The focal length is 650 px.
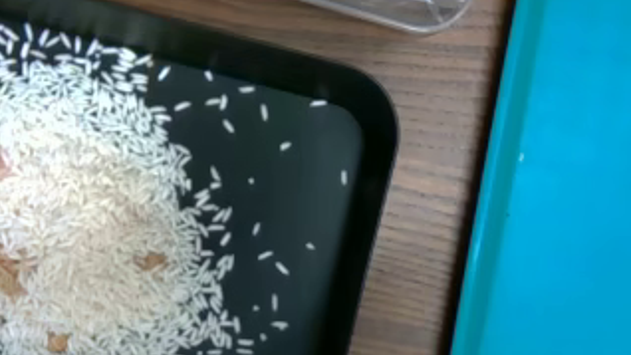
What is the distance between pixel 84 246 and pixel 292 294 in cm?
8.5

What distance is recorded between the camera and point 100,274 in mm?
275

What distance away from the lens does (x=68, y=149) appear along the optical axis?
0.276 metres

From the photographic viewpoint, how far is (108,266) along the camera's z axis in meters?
0.275

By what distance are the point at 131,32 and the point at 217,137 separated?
50 millimetres

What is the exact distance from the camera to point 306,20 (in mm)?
280

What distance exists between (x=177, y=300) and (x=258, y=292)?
0.107ft

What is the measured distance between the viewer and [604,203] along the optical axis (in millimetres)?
275

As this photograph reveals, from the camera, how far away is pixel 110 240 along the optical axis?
0.275 m

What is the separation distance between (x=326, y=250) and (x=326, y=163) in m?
0.037

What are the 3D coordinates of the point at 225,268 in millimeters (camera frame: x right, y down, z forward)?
(-36, 38, 275)

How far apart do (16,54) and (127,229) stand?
7.9cm

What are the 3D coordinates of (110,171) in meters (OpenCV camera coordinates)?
(-0.080, -0.001, 0.276)

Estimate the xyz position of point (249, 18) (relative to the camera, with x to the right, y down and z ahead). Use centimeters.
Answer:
(-2.6, -6.5, 28.0)

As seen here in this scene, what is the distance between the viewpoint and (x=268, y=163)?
0.276 metres

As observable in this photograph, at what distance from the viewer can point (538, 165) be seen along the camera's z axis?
0.904 ft

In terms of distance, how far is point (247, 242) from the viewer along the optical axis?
0.275 m

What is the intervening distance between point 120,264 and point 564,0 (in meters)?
0.219
